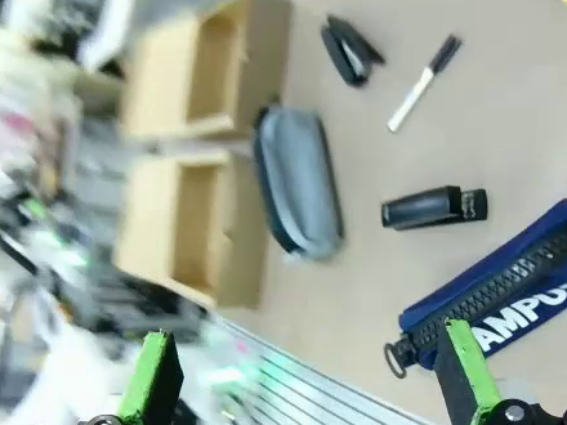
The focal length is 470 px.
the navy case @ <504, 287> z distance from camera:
336mm
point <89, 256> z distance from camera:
2277mm
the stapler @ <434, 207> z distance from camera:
442mm
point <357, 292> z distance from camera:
584mm
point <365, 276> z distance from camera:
576mm
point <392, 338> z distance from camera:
531mm
